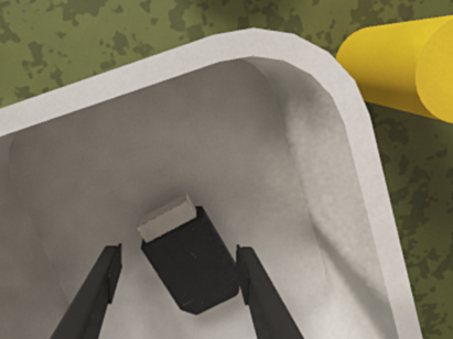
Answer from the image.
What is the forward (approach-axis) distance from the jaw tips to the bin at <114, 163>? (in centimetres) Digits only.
2.3

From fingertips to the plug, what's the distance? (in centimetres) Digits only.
1.2

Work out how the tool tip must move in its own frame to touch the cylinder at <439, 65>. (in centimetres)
right by 7.1, up by 7.1, back by 2.6

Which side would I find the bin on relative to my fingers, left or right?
left

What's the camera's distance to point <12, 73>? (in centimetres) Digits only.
14.4

